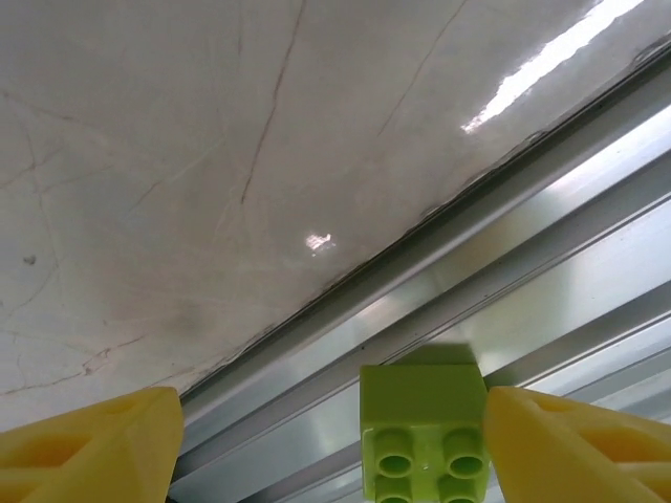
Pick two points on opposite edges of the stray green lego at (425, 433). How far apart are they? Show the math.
Physical size ≈ 2.8 cm
Endpoints: (361, 433), (480, 433)
Size in the image = 480 − 361 = 119 px
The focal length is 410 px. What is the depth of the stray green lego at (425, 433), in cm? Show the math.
Distance = focal length × physical size ÷ size in the image = 410 × 2.8 ÷ 119 = 9.6 cm
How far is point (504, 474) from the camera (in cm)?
8.5
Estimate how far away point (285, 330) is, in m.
0.110
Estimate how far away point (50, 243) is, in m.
0.098
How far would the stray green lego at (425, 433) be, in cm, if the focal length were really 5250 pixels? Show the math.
Distance = focal length × physical size ÷ size in the image = 5250 × 2.8 ÷ 119 = 123.5 cm
